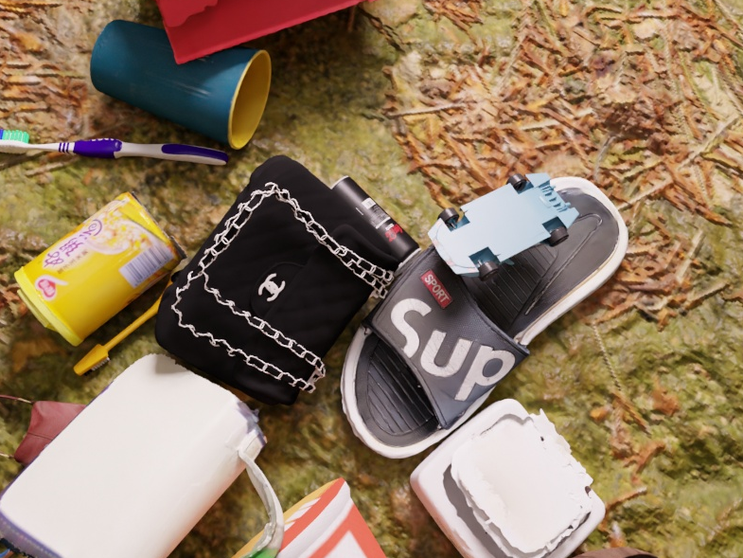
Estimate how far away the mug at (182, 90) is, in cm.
66.8
